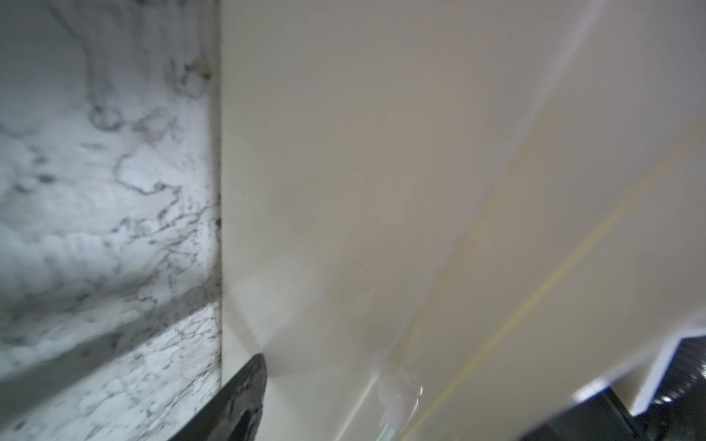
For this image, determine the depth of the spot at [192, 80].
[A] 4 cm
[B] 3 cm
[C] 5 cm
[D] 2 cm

[C] 5 cm

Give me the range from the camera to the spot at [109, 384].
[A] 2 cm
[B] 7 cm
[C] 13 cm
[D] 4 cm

[B] 7 cm

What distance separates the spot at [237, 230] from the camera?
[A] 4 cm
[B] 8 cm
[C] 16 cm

[B] 8 cm

